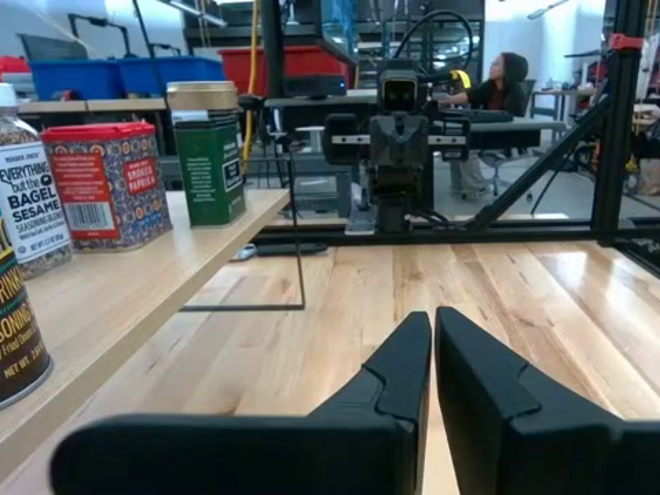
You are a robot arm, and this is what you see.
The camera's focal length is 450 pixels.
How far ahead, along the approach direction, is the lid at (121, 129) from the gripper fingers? Approx. 8.2 inches
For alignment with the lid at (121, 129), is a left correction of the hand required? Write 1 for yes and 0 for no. 1
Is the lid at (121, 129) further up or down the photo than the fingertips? Up
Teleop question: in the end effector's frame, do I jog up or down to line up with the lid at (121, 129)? Up
